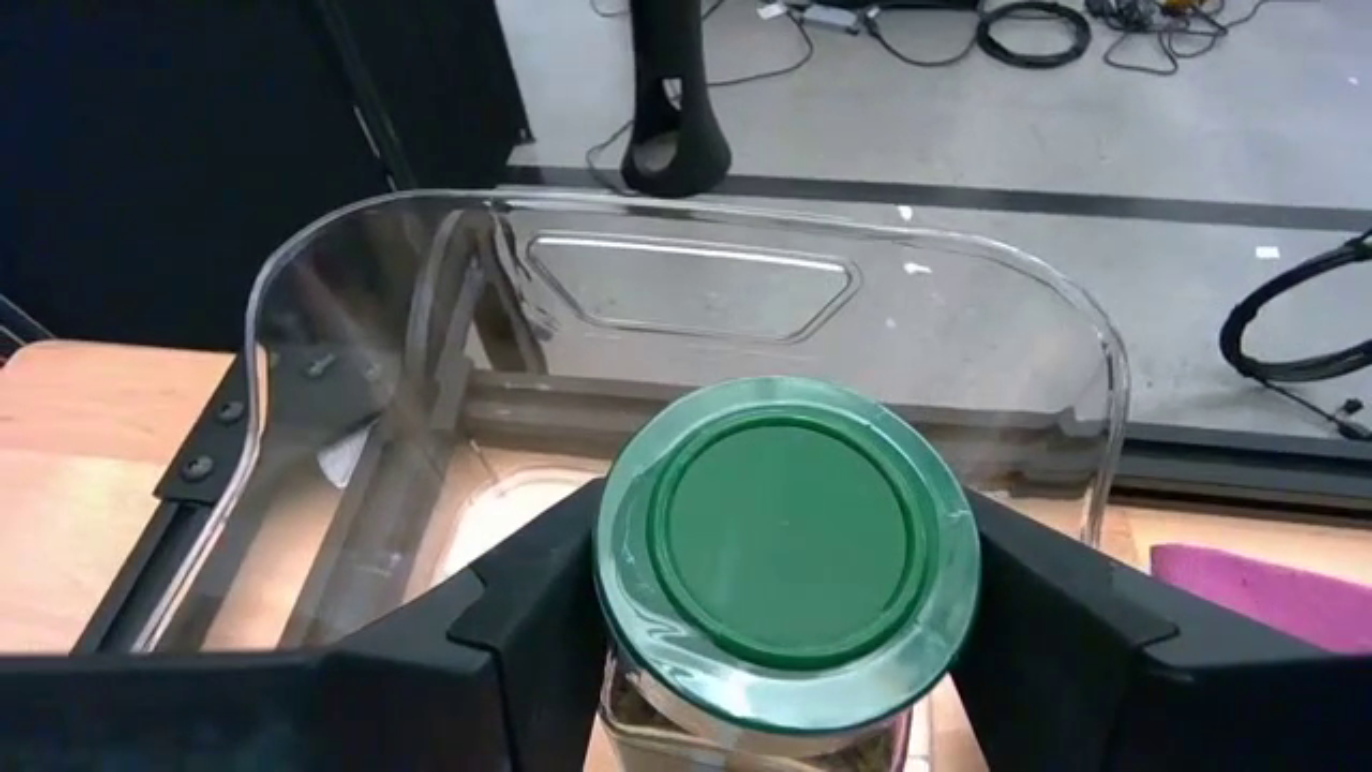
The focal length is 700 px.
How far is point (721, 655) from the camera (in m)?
0.073
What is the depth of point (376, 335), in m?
0.183
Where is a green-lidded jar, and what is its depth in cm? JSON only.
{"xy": [787, 554], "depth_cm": 7.8}
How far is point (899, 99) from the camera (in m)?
1.801
